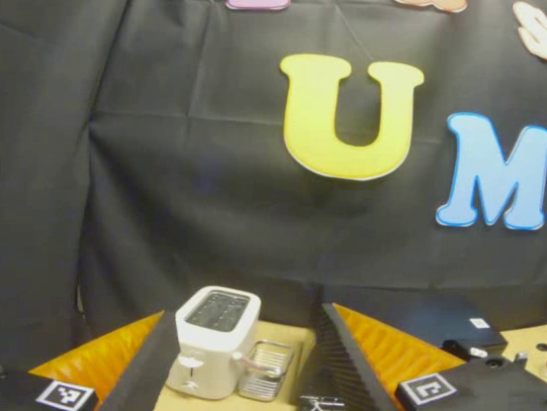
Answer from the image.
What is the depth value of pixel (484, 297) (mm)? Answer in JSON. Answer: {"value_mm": 708}
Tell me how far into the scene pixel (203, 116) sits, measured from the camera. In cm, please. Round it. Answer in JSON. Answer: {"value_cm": 74}
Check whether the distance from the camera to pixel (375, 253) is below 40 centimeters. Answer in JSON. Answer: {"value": false}
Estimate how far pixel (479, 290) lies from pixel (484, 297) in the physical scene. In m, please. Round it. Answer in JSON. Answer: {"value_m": 0.04}
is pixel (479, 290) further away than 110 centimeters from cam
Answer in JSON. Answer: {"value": false}
